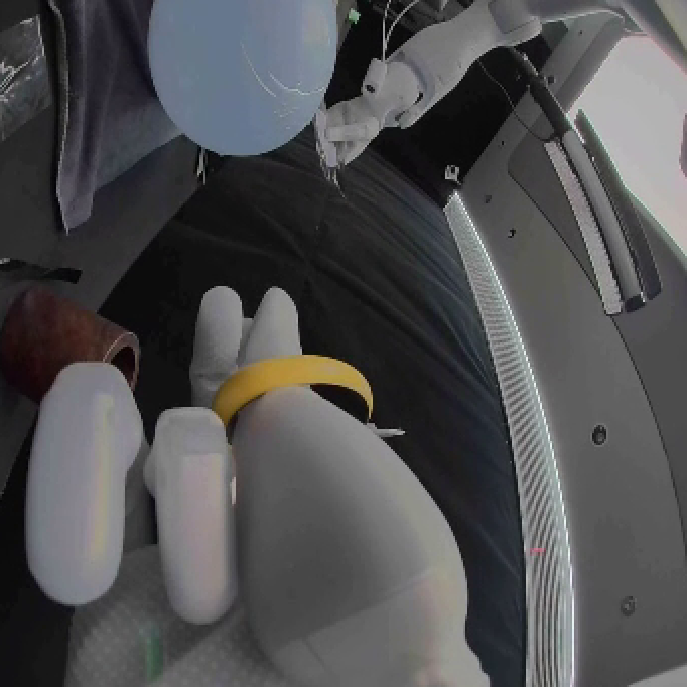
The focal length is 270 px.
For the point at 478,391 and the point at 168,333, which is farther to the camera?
the point at 478,391

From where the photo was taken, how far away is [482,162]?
2383mm

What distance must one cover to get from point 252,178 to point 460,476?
1.39 meters

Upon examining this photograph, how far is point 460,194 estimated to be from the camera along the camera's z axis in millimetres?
2574

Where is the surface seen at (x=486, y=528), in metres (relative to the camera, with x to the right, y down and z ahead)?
(0.661, 0.626, 1.009)

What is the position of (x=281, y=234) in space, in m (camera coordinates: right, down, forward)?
(-0.239, -0.352, 1.034)

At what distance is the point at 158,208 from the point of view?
0.33 m

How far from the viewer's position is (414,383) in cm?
110.9

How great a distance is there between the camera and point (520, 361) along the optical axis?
4.986 feet

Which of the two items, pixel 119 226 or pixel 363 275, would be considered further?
pixel 363 275

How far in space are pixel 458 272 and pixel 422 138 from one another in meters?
1.21

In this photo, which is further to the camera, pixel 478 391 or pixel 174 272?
pixel 478 391

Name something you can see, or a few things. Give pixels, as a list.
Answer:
- clear plastic scrap (13,51)
- yellow handle ring (295,371)

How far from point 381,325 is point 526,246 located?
54.21 inches

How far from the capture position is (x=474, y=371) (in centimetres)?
151.1

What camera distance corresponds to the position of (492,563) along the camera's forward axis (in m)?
0.94

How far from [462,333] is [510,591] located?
45.77 inches

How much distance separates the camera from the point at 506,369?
159.9cm
